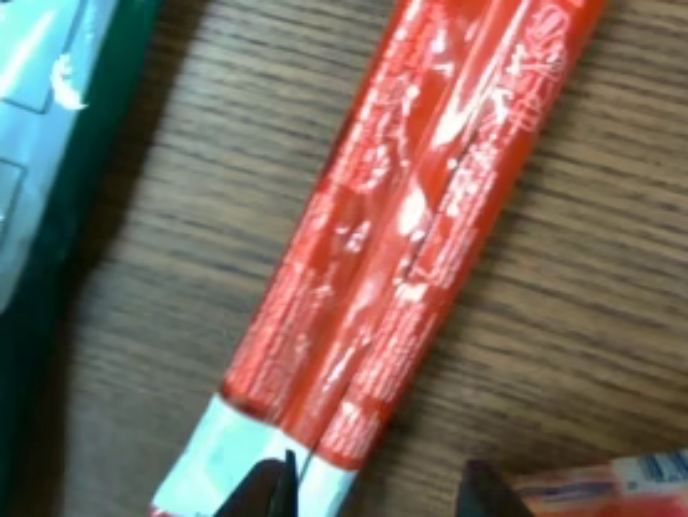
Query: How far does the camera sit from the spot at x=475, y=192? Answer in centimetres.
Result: 12.1 centimetres
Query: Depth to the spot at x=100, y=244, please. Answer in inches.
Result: 5.8 inches
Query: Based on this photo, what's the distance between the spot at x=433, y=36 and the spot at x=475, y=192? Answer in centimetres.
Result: 2.4 centimetres
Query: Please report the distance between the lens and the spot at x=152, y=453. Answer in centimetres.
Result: 15.1 centimetres
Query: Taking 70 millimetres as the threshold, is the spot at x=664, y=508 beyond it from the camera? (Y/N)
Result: Y
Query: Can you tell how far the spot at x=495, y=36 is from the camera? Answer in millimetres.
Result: 117 millimetres
